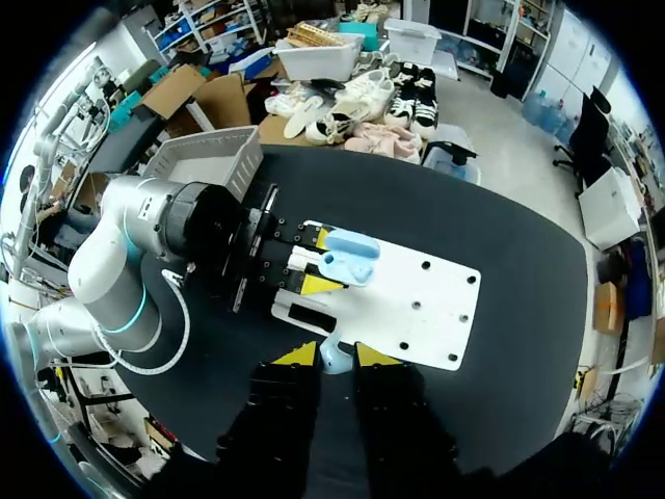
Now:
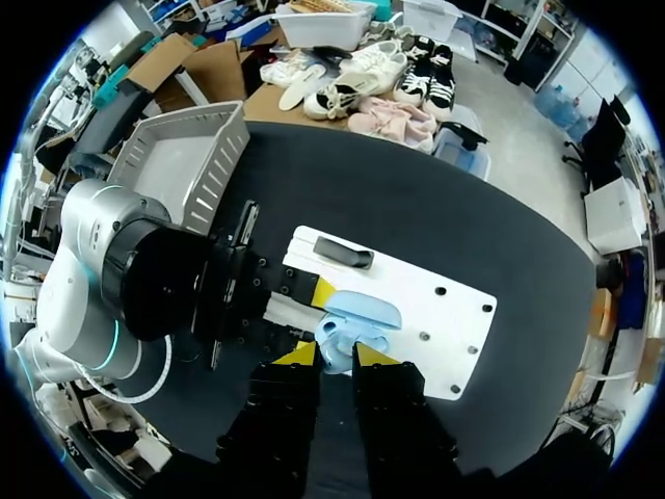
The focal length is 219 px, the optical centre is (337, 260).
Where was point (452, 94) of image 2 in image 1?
[436, 113]
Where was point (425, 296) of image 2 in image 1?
[412, 270]
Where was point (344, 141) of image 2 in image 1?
[342, 156]
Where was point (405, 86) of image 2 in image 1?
[393, 110]
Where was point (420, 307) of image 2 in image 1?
[409, 279]
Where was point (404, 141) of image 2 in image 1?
[393, 157]
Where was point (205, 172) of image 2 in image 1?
[229, 180]
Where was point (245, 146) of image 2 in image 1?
[259, 164]
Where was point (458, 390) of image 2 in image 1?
[456, 358]
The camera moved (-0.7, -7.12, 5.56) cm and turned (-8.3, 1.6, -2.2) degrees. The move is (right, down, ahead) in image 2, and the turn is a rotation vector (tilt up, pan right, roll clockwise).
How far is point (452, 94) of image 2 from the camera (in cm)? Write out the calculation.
Match in image 1: (436, 113)
Lens distortion: too large to triangulate
Depth by eye ≈ 50.2 cm
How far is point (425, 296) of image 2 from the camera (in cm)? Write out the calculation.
Match in image 1: (412, 270)
Lens distortion: small
Corrected for the turn = (412, 270) rotated by (8.3, -1.6, 2.2) degrees = (406, 241)
Parallax in y = 241 − 296 = -55 px
Pixels from centre = 241 − 260 = -19 px
Depth = (focal length × move down − pixels from centre × move ahead) / parallax = (219 × (-7.12) − (-19) × 5.56) / (-55) = (-1559.28 − (-105.64)) / (-55) = -1453.64 / (-55) = 26.4 cm
